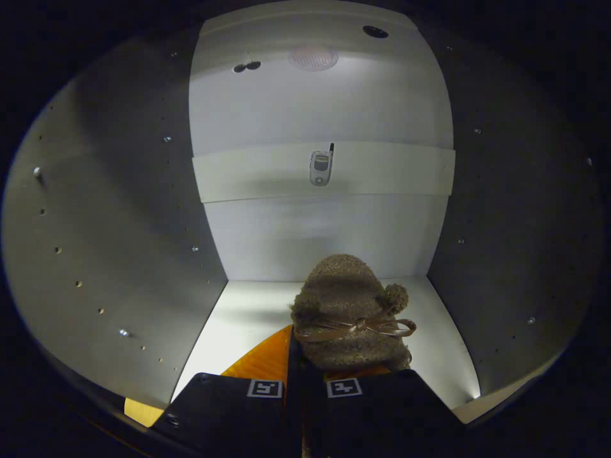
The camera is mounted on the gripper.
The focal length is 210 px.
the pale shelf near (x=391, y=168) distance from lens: 8.6 in
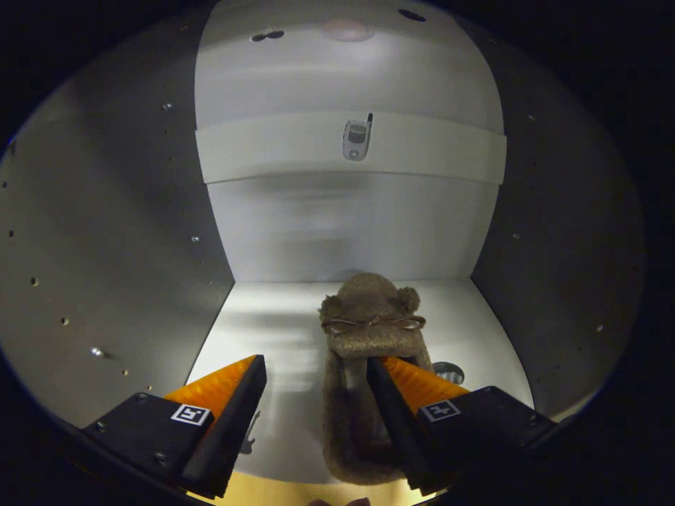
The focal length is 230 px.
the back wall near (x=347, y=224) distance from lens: 9.7 in
